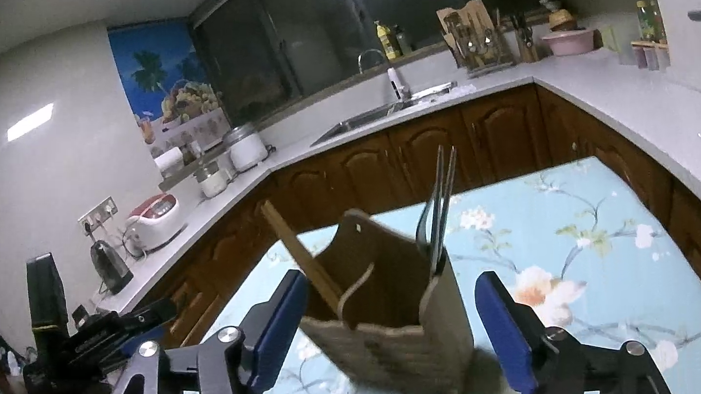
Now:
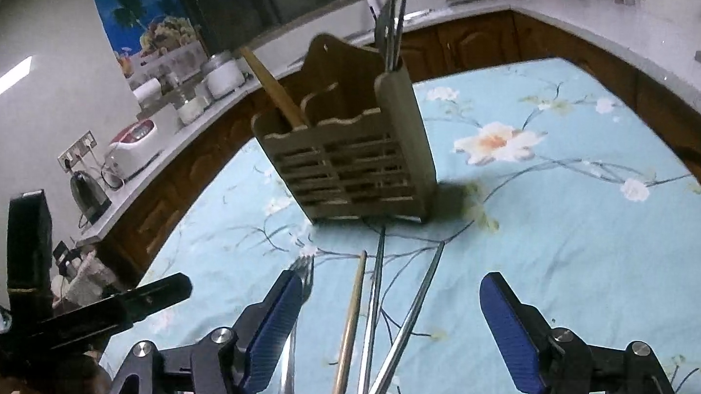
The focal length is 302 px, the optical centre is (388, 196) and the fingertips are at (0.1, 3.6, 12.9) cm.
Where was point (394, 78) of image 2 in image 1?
[438, 285]
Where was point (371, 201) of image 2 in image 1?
[409, 380]
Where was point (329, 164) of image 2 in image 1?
[368, 353]
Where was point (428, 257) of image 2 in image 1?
out of view
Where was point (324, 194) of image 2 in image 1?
[362, 366]
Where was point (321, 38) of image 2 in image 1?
[354, 218]
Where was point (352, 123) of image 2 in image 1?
[394, 335]
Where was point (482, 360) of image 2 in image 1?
out of view
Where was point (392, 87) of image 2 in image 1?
[435, 299]
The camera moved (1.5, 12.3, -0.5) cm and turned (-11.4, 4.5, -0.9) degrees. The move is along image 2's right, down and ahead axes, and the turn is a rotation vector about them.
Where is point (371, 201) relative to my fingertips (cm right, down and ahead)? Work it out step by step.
Match in image 1: (409, 380)
Lens distortion: too large to triangulate
Depth ≈ 29.7 cm
Right of the camera = (x − centre x) × depth / focal length = (371 − 388) × 29.7 / 302 = -1.7 cm
Down from the camera = (y − centre y) × depth / focal length = (201 − 196) × 29.7 / 302 = 0.5 cm
From the fingertips = (right, down, depth) − fingertips = (-1.7, 0.5, 29.7) − (0.1, 3.6, 12.9) = (-1.8, -3.1, 16.8) cm
Would closing now pinch that exact spot? no
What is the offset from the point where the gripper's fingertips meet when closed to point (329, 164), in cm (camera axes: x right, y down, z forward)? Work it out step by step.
Match in image 1: (368, 353)
Lens distortion: too large to triangulate
Depth ≈ 28.0 cm
Right of the camera = (x − centre x) × depth / focal length = (329 − 388) × 28.0 / 302 = -5.5 cm
Down from the camera = (y − centre y) × depth / focal length = (164 − 196) × 28.0 / 302 = -3.0 cm
From the fingertips = (right, down, depth) − fingertips = (-5.5, -3.0, 28.0) − (0.1, 3.6, 12.9) = (-5.6, -6.6, 15.1) cm
Would closing now pinch that exact spot? no
